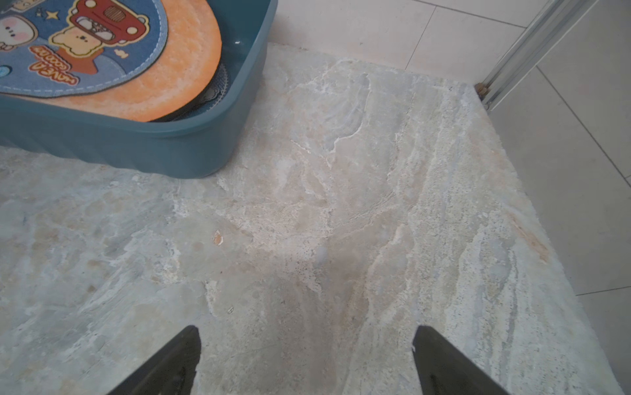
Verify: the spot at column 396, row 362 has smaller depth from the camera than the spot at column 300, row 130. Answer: Yes.
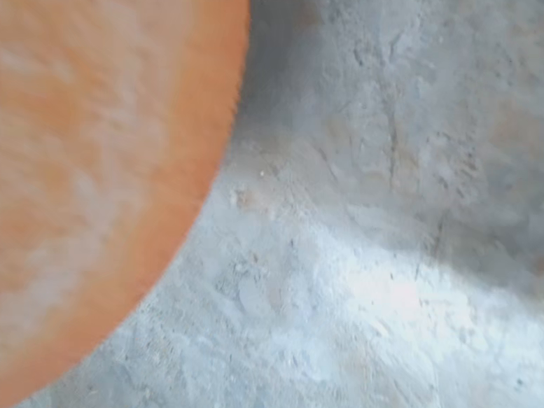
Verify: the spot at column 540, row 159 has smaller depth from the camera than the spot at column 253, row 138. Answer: Yes.
